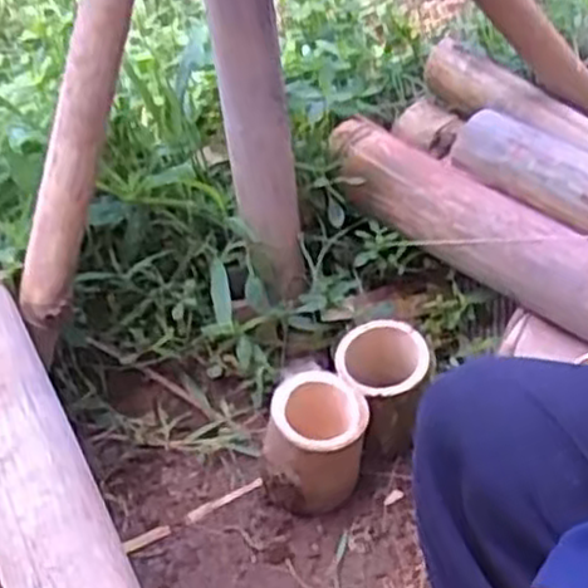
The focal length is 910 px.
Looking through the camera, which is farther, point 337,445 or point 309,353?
point 309,353

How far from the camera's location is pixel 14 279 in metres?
0.760

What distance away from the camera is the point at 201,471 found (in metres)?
0.809

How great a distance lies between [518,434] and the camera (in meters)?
0.507

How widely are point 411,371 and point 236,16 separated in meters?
0.324

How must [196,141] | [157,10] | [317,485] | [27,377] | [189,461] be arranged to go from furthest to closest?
1. [157,10]
2. [196,141]
3. [189,461]
4. [317,485]
5. [27,377]

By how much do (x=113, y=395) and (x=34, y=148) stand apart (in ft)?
0.775

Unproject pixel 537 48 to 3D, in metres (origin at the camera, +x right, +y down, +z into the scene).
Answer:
(0.234, -0.235, 0.877)

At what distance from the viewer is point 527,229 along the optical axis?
801mm

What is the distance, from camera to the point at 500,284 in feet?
2.724

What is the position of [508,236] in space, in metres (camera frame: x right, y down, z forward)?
(0.192, -0.051, 0.806)

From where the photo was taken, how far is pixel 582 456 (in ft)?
1.592

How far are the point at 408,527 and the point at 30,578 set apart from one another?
12.99 inches

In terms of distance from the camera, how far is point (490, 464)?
50.0cm

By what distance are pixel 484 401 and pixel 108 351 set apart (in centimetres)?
44.6

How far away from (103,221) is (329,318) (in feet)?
0.743

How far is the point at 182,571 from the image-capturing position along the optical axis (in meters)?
0.739

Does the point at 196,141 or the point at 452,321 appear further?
the point at 196,141

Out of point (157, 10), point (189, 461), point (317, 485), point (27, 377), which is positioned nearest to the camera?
point (27, 377)

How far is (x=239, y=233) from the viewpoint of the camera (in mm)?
877

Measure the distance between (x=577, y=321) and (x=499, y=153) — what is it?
0.577ft

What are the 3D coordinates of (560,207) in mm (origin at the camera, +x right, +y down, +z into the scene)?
(239, -77, 802)

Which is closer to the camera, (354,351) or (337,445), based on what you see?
(337,445)
